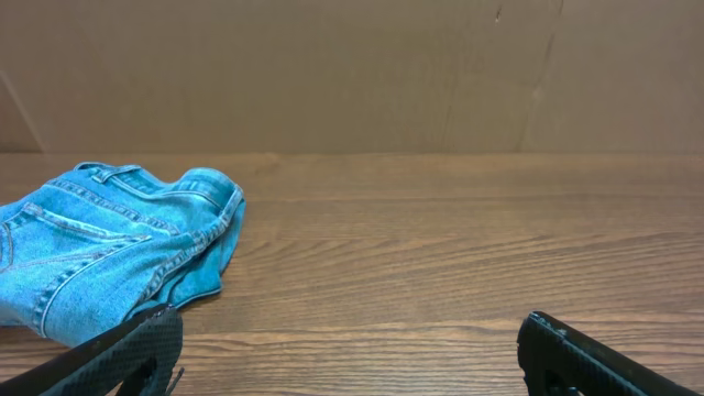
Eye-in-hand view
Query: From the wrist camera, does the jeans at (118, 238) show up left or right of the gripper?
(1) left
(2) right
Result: 1
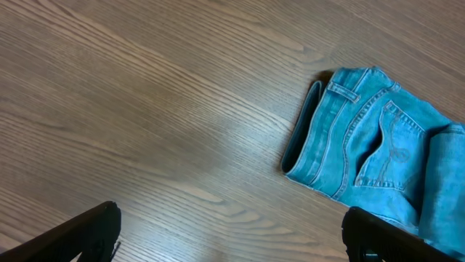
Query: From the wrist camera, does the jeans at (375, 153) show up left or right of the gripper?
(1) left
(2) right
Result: 2
